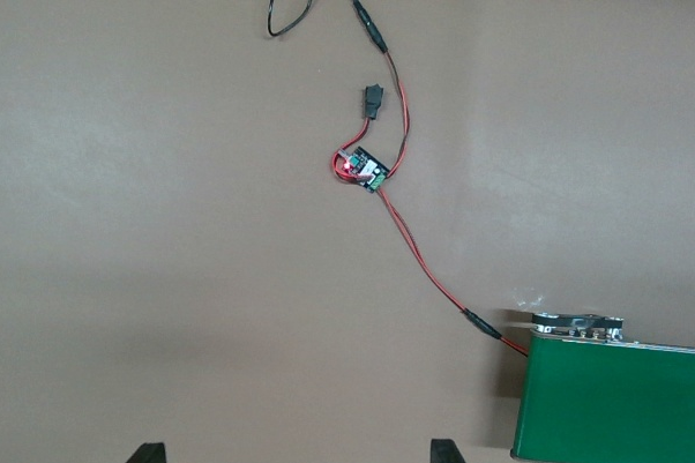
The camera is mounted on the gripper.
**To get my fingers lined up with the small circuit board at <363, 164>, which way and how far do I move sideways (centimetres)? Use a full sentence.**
The lateral shift required before the jaws line up with the small circuit board at <363, 164> is 5.1 cm right.

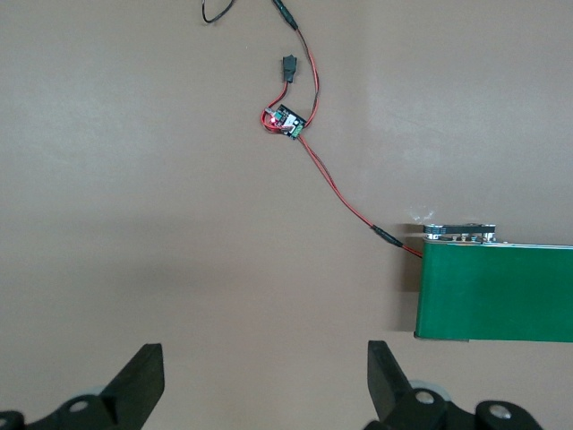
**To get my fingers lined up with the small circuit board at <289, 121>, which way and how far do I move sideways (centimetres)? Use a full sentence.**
The lateral shift required before the jaws line up with the small circuit board at <289, 121> is 1.0 cm right.

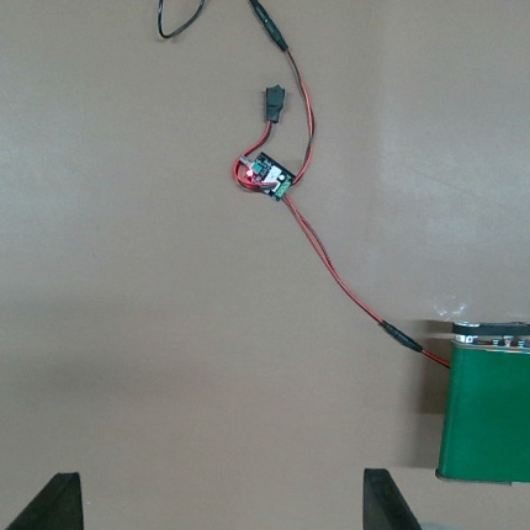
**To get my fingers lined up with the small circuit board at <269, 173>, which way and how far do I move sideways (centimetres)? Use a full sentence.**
The lateral shift required before the jaws line up with the small circuit board at <269, 173> is 2.5 cm right.

